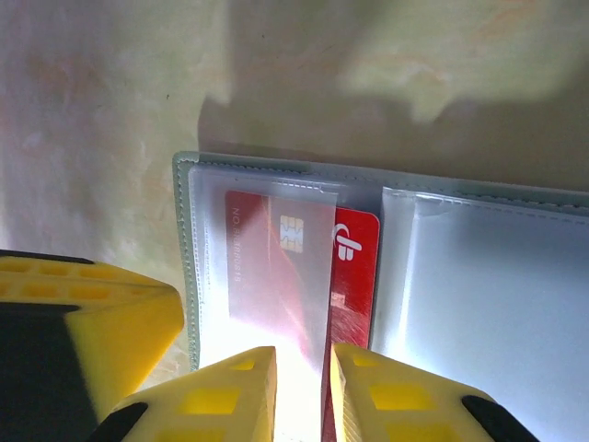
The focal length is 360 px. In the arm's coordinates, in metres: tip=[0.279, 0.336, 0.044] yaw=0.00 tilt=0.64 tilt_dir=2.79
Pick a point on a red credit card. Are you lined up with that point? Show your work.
Red credit card: pixel (354, 276)
Spot straight below the gripper: (333, 335)
Offset right in the image: about 0.006 m
Offset up in the image: about 0.019 m
Image right, in the arm's axes = (cos(yaw), sin(yaw)) = (cos(0.00), sin(0.00)) = (1.000, 0.000)
Image up, in the arm's axes = (-sin(yaw), cos(yaw)) = (0.000, 1.000)
Move = offset right * image right + offset up * image up = 0.006 * (1.000, 0.000) + 0.019 * (0.000, 1.000) = (0.006, 0.019) m
New position = tip + move = (0.279, 0.336) + (0.006, 0.019) = (0.285, 0.355) m
Length of the move = sqrt(0.006^2 + 0.019^2) = 0.01992 m
Lined up (within 0.02 m)? 0.01992 < 0.02, so yes
